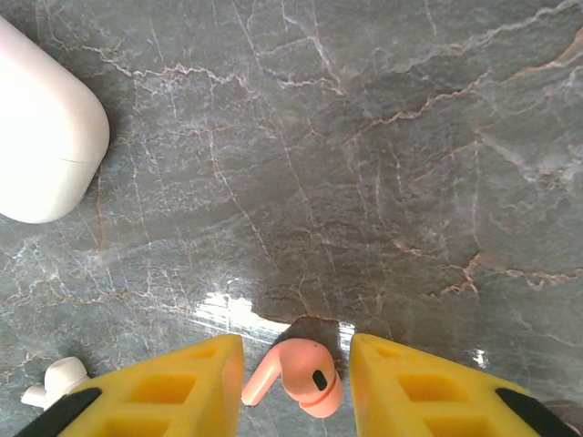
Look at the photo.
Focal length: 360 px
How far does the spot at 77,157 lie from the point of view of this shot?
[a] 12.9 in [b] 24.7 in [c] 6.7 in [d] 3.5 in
d
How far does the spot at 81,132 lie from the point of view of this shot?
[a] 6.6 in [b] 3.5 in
b
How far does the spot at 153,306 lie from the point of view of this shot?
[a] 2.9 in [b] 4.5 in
b
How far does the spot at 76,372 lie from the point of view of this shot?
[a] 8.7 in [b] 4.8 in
b
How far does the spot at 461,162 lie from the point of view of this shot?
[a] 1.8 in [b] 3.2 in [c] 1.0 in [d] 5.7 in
b
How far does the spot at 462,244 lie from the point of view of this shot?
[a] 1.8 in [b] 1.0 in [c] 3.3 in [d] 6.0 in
c
